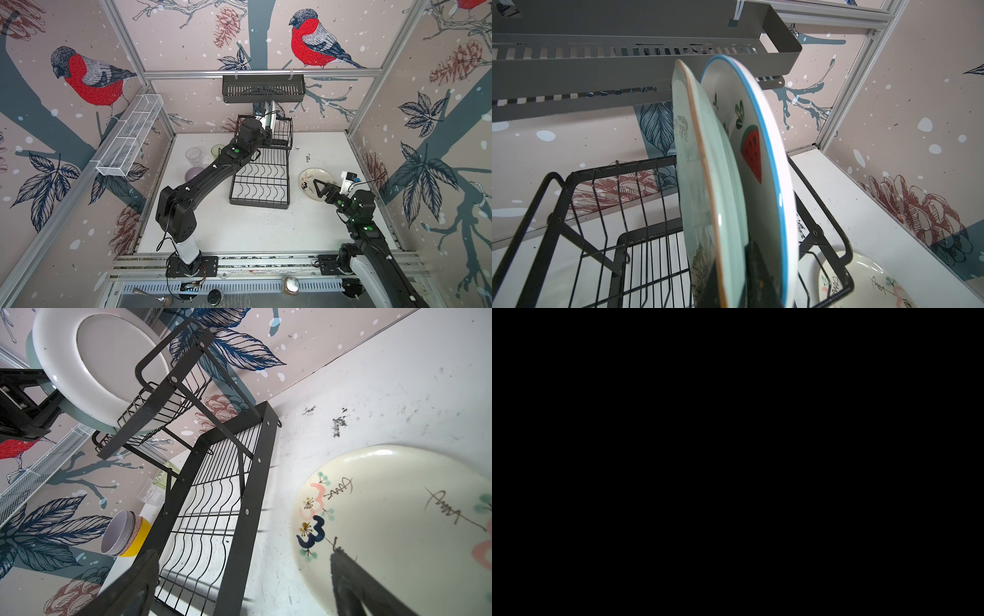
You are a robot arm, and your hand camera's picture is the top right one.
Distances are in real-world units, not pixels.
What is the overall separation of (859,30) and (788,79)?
23.2cm

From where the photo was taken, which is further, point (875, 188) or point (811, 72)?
point (875, 188)

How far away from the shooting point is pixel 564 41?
220 millimetres

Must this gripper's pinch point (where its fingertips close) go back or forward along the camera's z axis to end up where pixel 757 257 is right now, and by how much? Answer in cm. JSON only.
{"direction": "back", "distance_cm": 1.8}

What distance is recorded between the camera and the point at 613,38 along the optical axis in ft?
0.798

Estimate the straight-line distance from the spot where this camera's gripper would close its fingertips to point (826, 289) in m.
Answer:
0.387

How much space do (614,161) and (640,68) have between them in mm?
319

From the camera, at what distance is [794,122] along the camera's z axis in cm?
61.7

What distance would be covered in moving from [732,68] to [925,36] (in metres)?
0.596

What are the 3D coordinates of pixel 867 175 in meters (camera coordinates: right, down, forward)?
(0.464, 0.083, 0.614)

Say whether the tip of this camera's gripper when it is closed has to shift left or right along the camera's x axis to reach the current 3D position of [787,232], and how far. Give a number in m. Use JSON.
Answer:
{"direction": "right", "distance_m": 0.022}

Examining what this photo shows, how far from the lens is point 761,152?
8.3 centimetres

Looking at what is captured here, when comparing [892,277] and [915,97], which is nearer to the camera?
[892,277]

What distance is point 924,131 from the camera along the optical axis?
45.2 centimetres

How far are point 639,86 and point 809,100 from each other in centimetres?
53.0

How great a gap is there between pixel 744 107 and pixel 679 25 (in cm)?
25.0

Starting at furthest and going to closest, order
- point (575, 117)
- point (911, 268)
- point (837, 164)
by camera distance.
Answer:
point (837, 164), point (911, 268), point (575, 117)

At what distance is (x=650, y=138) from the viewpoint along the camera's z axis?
1.369 ft

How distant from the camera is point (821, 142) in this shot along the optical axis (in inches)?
29.19

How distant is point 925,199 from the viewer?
482 mm

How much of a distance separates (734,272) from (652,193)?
0.512 m

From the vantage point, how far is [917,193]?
494mm

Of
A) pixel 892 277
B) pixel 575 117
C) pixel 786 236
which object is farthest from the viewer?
pixel 892 277

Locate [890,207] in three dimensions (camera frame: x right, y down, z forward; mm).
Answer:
(508, 179, 571)

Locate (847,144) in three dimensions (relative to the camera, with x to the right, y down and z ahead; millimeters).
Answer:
(420, -22, 658)

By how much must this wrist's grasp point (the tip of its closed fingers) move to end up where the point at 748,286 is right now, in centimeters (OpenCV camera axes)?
(0.5, 0.1, -2.4)
